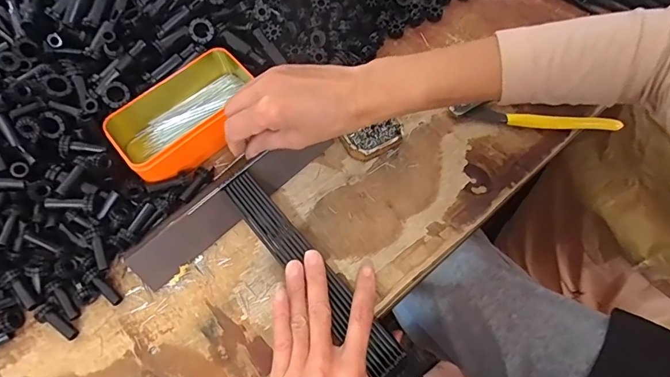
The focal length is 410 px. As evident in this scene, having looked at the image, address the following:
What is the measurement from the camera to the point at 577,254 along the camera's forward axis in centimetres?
67.7

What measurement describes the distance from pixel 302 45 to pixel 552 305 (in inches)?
15.19

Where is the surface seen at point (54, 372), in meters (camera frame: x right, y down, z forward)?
(-0.234, 0.153, 0.352)

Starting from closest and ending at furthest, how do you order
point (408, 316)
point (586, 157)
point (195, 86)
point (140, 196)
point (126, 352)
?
point (126, 352), point (140, 196), point (195, 86), point (408, 316), point (586, 157)

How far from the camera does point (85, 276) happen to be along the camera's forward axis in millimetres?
368

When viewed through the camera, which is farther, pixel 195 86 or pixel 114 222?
pixel 195 86

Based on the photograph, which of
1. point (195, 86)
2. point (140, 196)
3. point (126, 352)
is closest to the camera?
point (126, 352)

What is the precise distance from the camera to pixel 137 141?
435mm

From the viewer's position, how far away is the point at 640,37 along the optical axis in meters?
0.287

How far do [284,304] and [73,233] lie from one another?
0.703 feet

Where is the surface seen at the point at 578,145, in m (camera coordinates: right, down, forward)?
(0.365, -0.065, 0.615)

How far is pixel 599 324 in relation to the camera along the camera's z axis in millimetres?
439

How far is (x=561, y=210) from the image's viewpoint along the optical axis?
668mm

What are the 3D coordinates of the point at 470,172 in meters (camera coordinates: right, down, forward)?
(0.133, -0.016, 0.404)

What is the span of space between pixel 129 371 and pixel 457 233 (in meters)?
0.306

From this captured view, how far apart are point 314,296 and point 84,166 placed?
0.791ft

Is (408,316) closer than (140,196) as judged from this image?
No

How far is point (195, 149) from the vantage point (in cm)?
41.3

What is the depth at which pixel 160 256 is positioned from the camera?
0.369 metres

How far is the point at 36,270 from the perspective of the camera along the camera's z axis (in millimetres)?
363

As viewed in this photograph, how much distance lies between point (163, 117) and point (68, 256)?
0.163 m

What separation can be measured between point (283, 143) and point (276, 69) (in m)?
0.065

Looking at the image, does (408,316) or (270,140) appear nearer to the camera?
(270,140)
